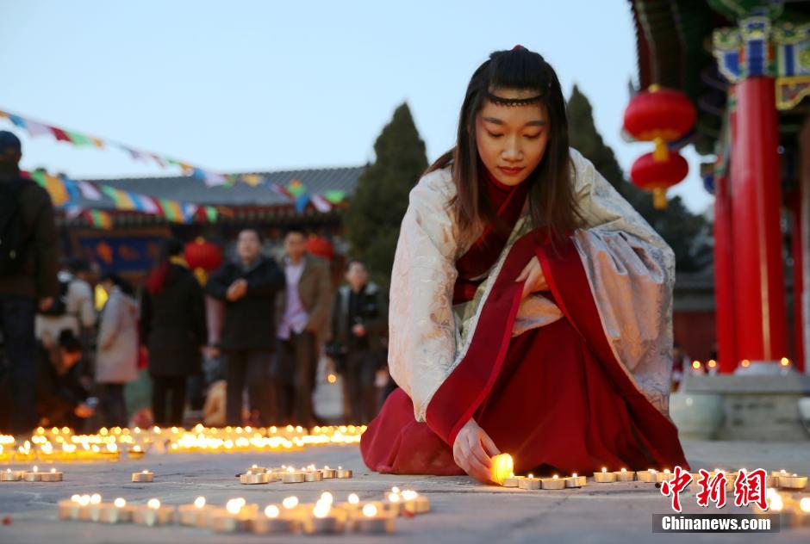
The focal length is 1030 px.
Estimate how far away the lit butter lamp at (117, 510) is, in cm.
192.3
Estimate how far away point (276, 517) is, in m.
1.749
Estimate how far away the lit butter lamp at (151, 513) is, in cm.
188.6
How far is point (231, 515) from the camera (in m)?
1.757
